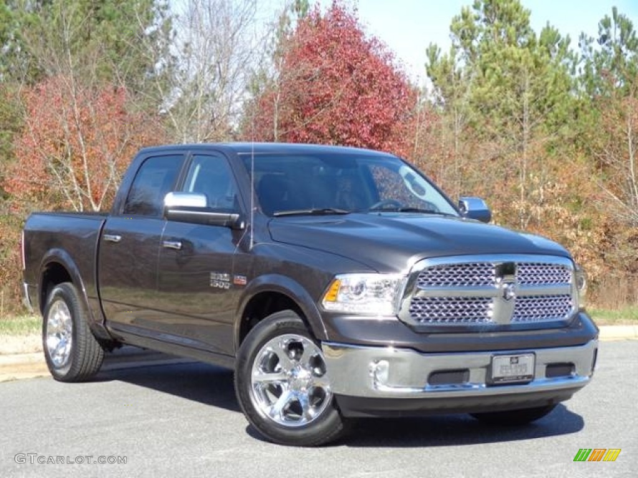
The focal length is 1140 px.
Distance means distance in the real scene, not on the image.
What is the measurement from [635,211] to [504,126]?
5045mm

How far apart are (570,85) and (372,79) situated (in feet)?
42.2

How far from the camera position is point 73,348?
31.3 ft

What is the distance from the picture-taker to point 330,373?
6664mm

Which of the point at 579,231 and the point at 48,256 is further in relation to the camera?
the point at 579,231

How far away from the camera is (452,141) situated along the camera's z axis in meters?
26.8

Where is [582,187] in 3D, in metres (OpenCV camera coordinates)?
(6.80, -1.34, 29.59)

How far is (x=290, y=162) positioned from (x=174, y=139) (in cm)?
1221

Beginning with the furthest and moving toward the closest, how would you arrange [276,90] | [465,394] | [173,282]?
[276,90] > [173,282] > [465,394]

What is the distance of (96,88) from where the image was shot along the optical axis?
2189 centimetres

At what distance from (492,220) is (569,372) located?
20100 mm

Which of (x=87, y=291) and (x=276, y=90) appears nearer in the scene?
(x=87, y=291)

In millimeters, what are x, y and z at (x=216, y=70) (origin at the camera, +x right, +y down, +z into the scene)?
(-1763, -2909, 19688)

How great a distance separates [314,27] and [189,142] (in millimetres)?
8246

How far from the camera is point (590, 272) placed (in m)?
27.8

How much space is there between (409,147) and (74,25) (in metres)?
8.01

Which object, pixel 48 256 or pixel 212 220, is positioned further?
pixel 48 256

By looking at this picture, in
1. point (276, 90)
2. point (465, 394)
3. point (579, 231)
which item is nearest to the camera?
point (465, 394)

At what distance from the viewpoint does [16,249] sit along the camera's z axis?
76.2 ft

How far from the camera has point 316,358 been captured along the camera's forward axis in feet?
22.8

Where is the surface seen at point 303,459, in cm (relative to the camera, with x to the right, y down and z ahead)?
(-9, 129, 668)

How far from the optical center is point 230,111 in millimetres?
20062

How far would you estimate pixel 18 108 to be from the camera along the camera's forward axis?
926 inches
